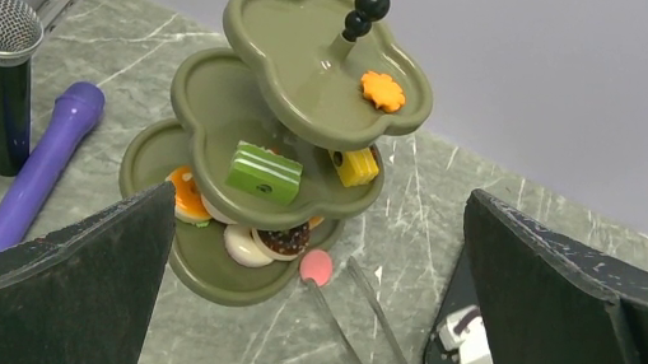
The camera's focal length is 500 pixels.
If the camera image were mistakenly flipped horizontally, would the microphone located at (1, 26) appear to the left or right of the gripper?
Right.
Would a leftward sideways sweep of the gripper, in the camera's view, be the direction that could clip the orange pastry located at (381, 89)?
No.
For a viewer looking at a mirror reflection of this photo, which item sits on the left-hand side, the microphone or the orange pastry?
The orange pastry.
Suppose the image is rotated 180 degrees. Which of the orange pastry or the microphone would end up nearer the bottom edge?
The microphone.
